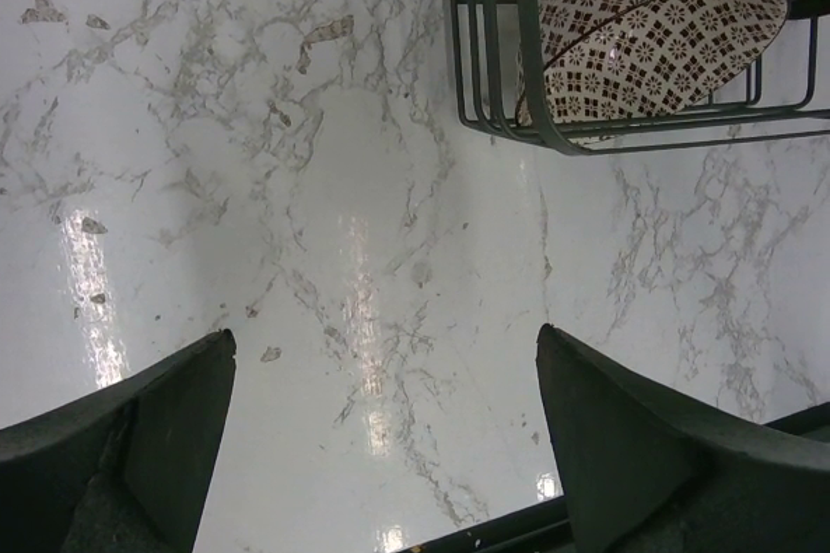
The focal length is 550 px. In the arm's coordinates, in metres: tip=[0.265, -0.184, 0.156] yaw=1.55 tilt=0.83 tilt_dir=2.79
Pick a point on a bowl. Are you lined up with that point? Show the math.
Bowl: pixel (654, 20)
Going straight down, the gripper lands at: (293, 283)
Offset right in the picture: about 0.175 m
Offset up in the picture: about 0.133 m
Picture right, in the arm's axes = (cos(yaw), sin(yaw)) = (cos(1.55), sin(1.55)) = (0.021, 1.000)
Picture up, in the arm's axes = (-sin(yaw), cos(yaw)) = (-1.000, 0.021)
Move = offset right * picture right + offset up * picture up = 0.175 * (0.021, 1.000) + 0.133 * (-1.000, 0.021) = (-0.129, 0.178) m
New position = tip + move = (0.265, -0.184) + (-0.129, 0.178) = (0.136, -0.006) m
Distance to move = sqrt((-0.129)^2 + 0.178^2) = 0.220 m
Lined up (within 0.02 m)? 0.220 >= 0.02, so no
